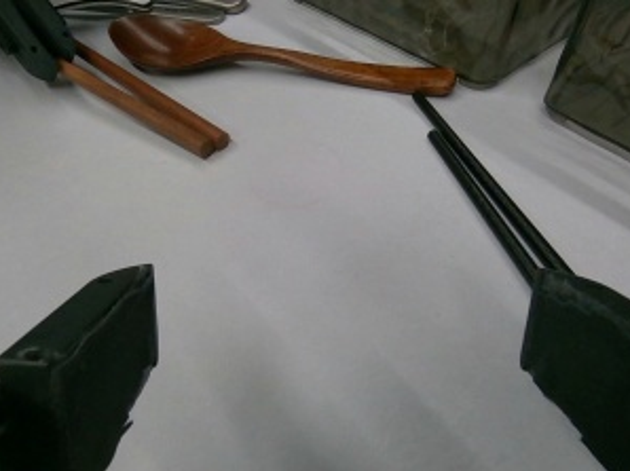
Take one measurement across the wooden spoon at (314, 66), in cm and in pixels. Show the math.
True span ≈ 17.8 cm
Endpoints: (111, 37), (454, 86)
Span in pixels = sqrt((454 - 111)^2 + (86 - 37)^2) = 346 px
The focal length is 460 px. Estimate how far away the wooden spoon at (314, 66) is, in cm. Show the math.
Distance = focal length * true span / span in pixels = 460 * 17.8 / 346 = 23.7 cm
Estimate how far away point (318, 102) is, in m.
0.217
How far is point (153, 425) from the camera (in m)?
0.133
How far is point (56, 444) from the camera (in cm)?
6.0
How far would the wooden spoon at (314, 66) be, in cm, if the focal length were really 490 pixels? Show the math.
Distance = focal length * true span / span in pixels = 490 * 17.8 / 346 = 25.2 cm
